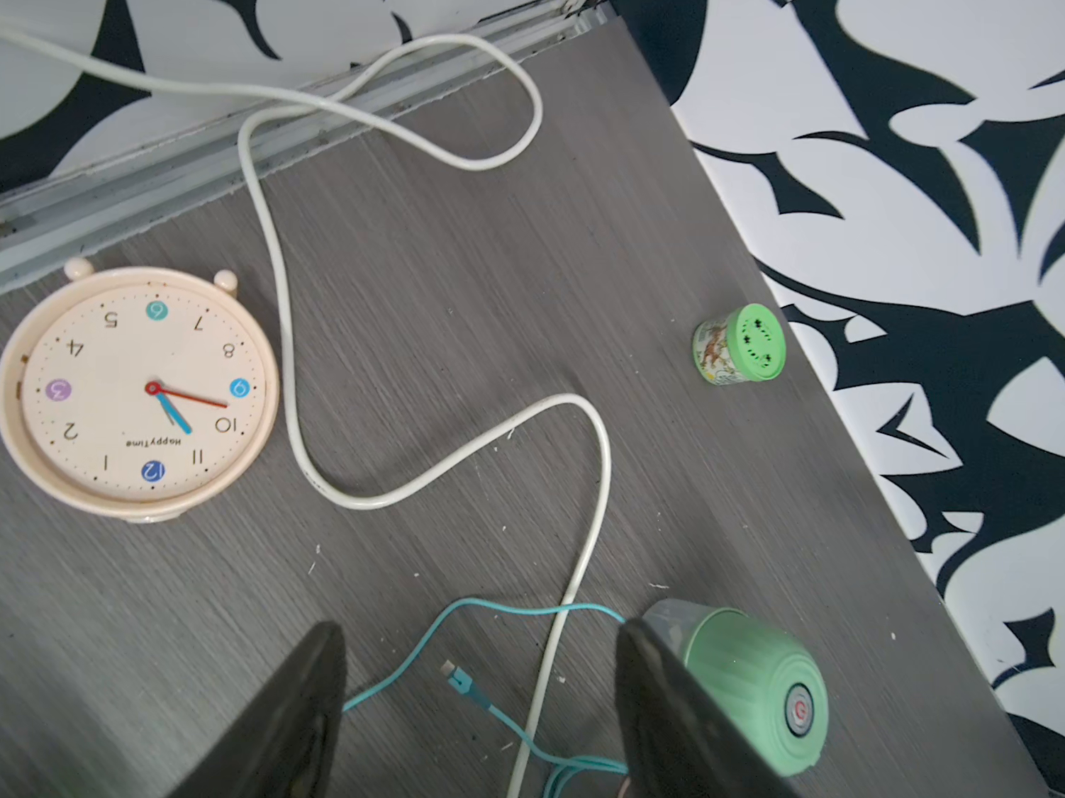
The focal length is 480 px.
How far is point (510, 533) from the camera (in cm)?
35.5
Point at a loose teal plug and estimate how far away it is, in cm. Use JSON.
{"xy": [463, 682], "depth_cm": 31.2}
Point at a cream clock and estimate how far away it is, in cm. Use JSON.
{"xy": [137, 391], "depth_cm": 24.2}
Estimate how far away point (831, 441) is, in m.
0.548
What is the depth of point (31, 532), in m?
0.243
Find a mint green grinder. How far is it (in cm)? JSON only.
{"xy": [751, 694], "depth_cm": 29.6}
